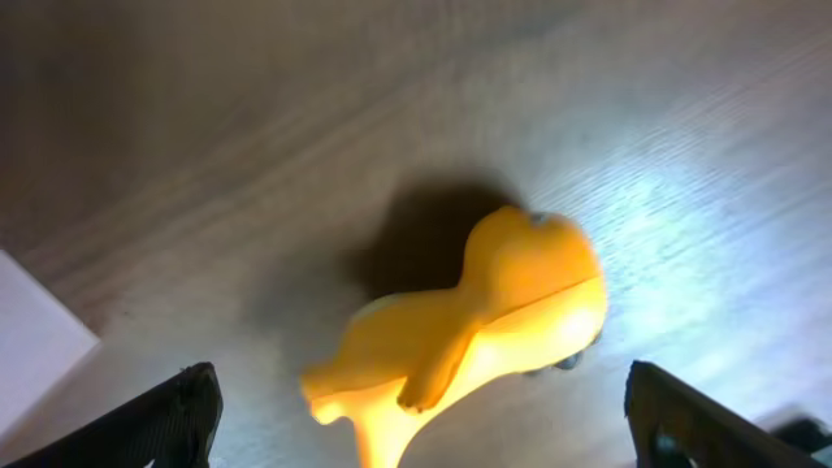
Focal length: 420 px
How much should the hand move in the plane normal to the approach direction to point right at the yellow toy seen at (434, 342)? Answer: 0.9 cm to the right; 3.9 cm down
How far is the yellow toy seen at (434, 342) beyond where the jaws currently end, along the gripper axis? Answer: approximately 6.3 cm
